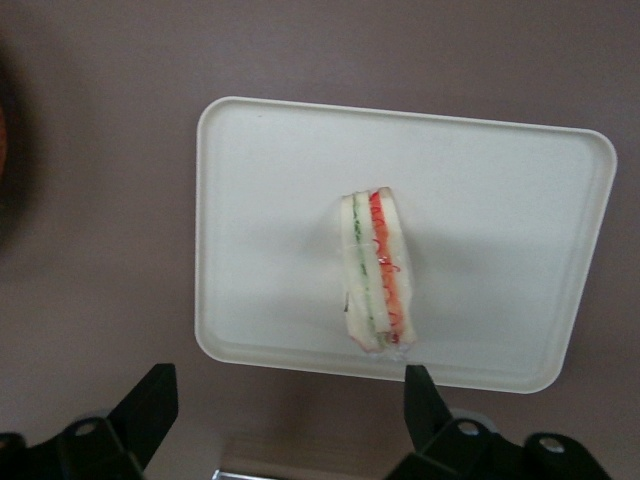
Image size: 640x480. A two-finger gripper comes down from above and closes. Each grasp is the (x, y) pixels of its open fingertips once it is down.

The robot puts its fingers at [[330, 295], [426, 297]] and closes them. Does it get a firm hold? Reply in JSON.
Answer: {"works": true}

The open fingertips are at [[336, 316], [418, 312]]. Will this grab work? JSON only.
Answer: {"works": true}

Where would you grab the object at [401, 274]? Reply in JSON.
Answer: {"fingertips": [[331, 294], [424, 285]]}

